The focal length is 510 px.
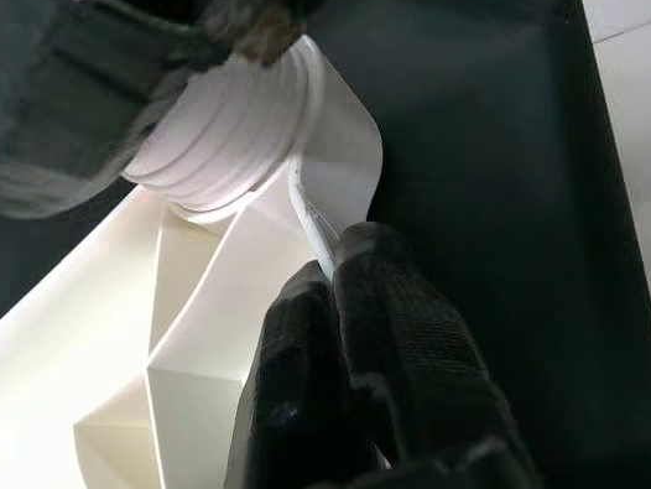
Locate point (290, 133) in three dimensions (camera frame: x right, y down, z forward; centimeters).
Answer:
(-0.7, -2.3, 10.4)

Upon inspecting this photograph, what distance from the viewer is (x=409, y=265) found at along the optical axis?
0.07 m

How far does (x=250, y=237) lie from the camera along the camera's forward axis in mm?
113

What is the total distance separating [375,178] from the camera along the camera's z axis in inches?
4.83

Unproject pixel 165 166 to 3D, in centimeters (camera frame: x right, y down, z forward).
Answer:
(-3.2, -1.5, 10.0)

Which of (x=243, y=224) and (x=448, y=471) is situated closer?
(x=448, y=471)

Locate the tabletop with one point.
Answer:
(456, 180)

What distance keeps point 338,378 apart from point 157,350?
0.07 meters

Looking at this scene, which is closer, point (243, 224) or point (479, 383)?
point (479, 383)

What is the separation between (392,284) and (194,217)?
0.07 m

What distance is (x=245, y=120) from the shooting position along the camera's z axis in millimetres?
96

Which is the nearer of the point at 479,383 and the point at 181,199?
the point at 479,383

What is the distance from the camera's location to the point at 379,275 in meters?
0.07

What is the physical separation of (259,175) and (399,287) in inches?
1.94

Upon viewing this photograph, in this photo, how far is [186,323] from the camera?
12.1 centimetres

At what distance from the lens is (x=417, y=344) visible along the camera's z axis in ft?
0.20

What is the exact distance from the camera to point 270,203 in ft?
0.36

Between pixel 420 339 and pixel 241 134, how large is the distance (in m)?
0.06
